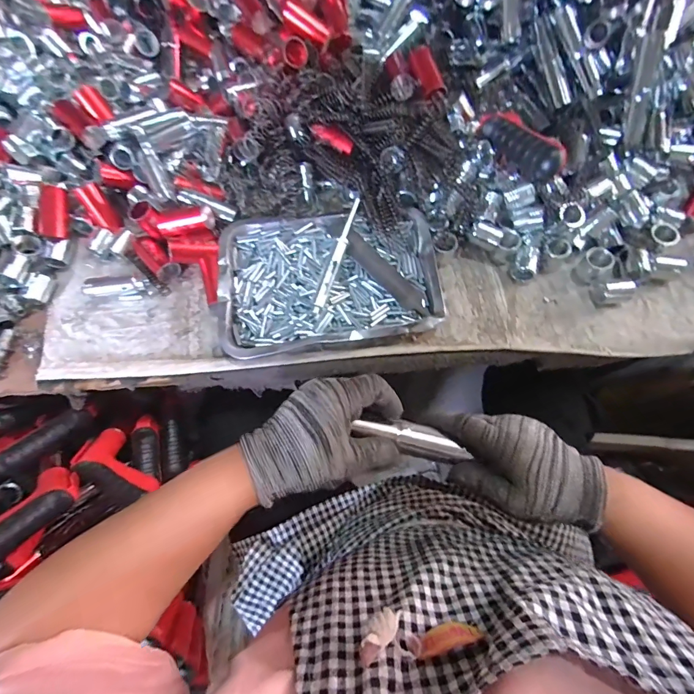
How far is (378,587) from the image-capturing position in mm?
265

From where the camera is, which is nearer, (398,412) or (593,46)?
(398,412)

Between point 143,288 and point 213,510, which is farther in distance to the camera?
point 143,288

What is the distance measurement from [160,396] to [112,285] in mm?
173

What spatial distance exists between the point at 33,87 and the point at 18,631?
1.999 ft

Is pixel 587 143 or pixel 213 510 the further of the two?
pixel 587 143

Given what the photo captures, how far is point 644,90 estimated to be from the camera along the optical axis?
18.07 inches

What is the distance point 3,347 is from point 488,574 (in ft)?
1.87

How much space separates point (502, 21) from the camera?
0.51 meters

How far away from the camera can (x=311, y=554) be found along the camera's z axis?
479 mm

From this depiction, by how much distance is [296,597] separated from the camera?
10.84 inches

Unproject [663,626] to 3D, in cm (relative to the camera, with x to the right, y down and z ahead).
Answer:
(18.8, 16.5, 22.3)

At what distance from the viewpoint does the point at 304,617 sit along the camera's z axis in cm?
24.8

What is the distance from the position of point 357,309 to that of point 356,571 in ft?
0.88

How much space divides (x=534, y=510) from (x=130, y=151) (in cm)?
58.7

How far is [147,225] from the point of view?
469 millimetres

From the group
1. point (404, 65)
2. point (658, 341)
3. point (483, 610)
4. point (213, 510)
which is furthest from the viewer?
point (404, 65)

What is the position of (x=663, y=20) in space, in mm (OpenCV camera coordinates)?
(401, -413, 477)

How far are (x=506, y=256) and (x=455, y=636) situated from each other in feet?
1.32

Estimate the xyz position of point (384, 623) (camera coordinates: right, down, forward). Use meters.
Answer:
(0.021, 0.155, 0.211)

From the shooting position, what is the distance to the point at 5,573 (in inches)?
15.03

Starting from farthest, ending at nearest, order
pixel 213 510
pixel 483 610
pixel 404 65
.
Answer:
1. pixel 404 65
2. pixel 213 510
3. pixel 483 610

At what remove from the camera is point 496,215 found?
45.3cm
